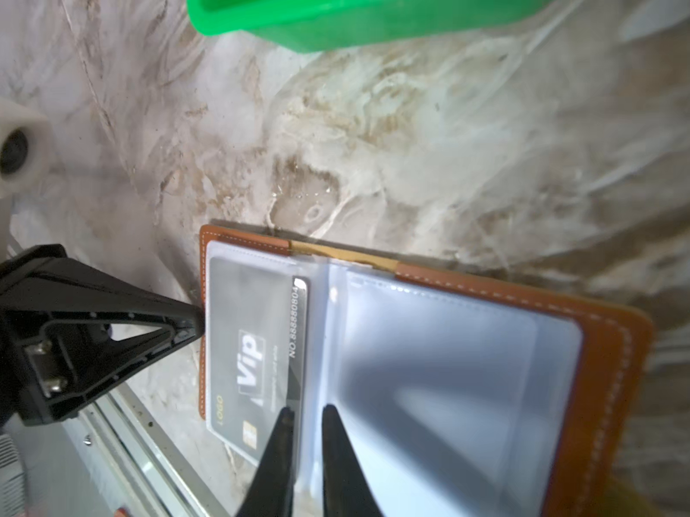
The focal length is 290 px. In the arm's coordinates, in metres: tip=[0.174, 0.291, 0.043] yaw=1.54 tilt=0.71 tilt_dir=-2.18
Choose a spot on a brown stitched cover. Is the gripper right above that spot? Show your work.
Brown stitched cover: pixel (617, 331)
Going straight down, the gripper lands at: (335, 393)
Offset right in the picture ≈ 0.074 m
Offset up in the picture ≈ 0.036 m
Picture right, in the arm's axes = (cos(yaw), sin(yaw)) = (cos(1.54), sin(1.54)) = (0.031, 1.000)
Picture up, in the arm's axes = (-sin(yaw), cos(yaw)) = (-1.000, 0.031)
Move = offset right × picture right + offset up × picture up = 0.074 × (0.031, 1.000) + 0.036 × (-1.000, 0.031) = (-0.034, 0.075) m
Target = tip + move = (0.174, 0.291) + (-0.034, 0.075) = (0.140, 0.366) m
Length of the move = √((-0.034)² + 0.075²) = 0.082 m
Lined up (within 0.02 m)? 0.082 ≥ 0.02, so no
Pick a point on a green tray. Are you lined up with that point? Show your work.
Green tray: pixel (330, 33)
Going straight down, the gripper lands at: (335, 393)
Offset right in the picture ≈ 0.006 m
Offset up in the picture ≈ 0.111 m
Picture right, in the arm's axes = (cos(yaw), sin(yaw)) = (cos(1.54), sin(1.54)) = (0.031, 1.000)
Picture up, in the arm's axes = (-sin(yaw), cos(yaw)) = (-1.000, 0.031)
Move = offset right × picture right + offset up × picture up = 0.006 × (0.031, 1.000) + 0.111 × (-1.000, 0.031) = (-0.111, 0.009) m
Target = tip + move = (0.174, 0.291) + (-0.111, 0.009) = (0.063, 0.300) m
Length of the move = √((-0.111)² + 0.009²) = 0.111 m
Lined up (within 0.02 m)? 0.111 ≥ 0.02, so no
